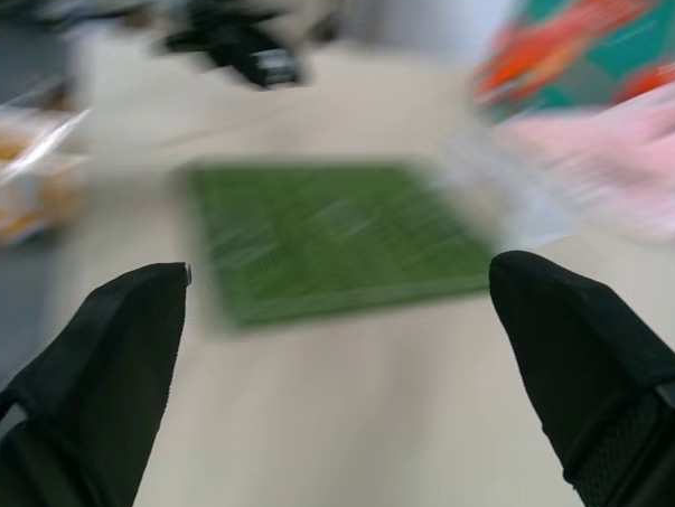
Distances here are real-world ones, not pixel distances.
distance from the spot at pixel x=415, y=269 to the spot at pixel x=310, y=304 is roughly 0.083 m
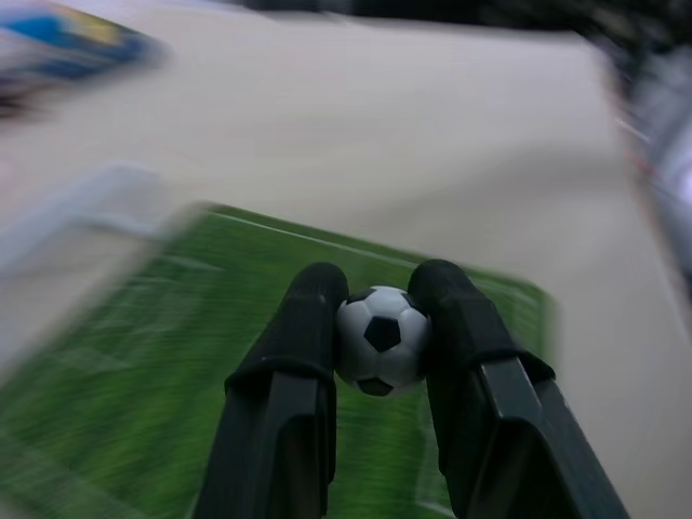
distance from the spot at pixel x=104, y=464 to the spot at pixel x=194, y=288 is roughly 0.095 m
